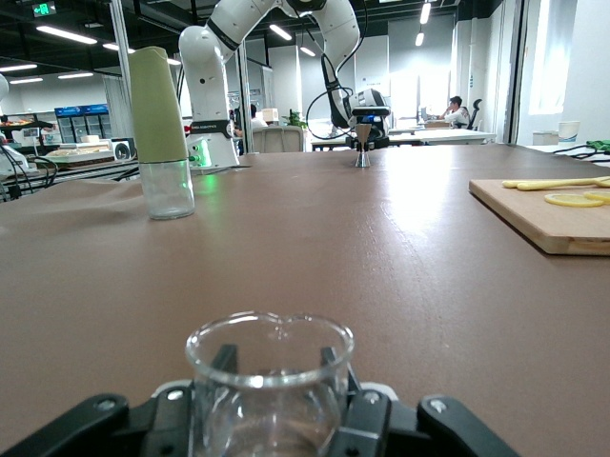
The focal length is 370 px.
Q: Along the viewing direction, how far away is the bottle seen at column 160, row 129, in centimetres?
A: Approx. 51.6 cm
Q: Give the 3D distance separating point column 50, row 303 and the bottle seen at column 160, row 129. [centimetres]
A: Approx. 30.6 cm
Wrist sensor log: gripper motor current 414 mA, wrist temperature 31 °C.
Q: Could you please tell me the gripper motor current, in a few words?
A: It is 414 mA.
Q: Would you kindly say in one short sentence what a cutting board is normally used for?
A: It is normally used as a surface for cutting and preparing food.
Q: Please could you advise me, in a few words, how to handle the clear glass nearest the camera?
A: Grip it gently and keep it upright.
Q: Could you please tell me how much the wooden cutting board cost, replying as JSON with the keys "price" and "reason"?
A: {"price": null, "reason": "The price can't be told from the photo."}
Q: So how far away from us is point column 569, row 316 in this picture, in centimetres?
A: Approx. 22.6 cm
